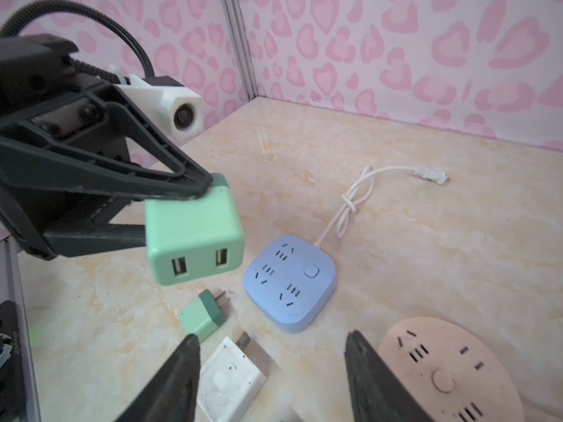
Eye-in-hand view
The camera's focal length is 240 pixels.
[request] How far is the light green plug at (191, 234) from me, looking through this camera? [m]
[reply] 0.096 m.
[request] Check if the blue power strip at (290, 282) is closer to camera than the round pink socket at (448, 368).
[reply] No.
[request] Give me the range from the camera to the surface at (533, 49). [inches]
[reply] 14.5 in.
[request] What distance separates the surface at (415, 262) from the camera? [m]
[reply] 0.304 m.
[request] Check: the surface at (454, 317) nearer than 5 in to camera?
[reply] No.
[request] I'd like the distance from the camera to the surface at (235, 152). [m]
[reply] 0.562 m.
